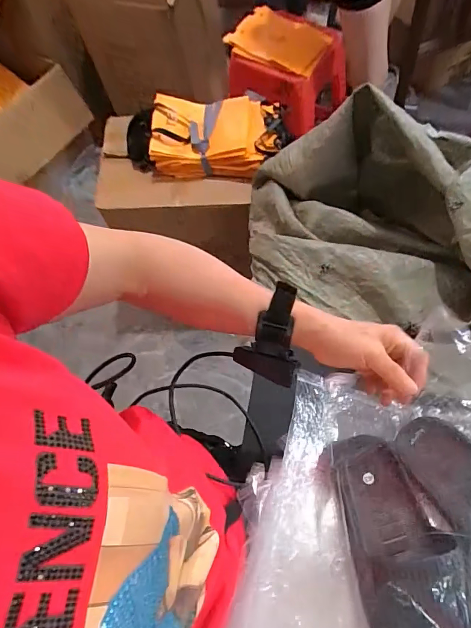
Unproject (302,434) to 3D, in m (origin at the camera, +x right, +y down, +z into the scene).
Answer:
(0.086, 0.151, 0.461)

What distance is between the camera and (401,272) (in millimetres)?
575

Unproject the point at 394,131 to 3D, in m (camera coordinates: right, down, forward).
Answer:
(0.238, -0.252, 0.596)

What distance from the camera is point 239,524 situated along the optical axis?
1.321 feet

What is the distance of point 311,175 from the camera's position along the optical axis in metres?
0.710

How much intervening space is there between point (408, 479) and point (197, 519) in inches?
11.33

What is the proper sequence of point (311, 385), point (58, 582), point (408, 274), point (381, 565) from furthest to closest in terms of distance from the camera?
point (408, 274) > point (311, 385) > point (381, 565) > point (58, 582)

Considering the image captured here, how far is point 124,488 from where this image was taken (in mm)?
196

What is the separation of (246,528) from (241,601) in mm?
71

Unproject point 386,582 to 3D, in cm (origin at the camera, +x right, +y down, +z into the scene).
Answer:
(15.0, 26.6, 33.2)

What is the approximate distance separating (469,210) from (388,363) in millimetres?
282

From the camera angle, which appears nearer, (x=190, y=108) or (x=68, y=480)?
(x=68, y=480)

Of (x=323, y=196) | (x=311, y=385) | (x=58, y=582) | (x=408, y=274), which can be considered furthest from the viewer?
(x=323, y=196)

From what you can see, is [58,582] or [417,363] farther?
[417,363]

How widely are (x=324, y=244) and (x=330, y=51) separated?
934 millimetres

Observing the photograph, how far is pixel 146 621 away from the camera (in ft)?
0.622

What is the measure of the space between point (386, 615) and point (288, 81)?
149.7 centimetres

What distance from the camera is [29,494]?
173 mm

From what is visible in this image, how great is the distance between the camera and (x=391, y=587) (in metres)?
0.328

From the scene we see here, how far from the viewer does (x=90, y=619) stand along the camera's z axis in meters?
0.170

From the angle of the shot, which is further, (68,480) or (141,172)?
(141,172)

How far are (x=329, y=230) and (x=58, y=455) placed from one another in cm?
57.9

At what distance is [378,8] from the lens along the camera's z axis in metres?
1.074
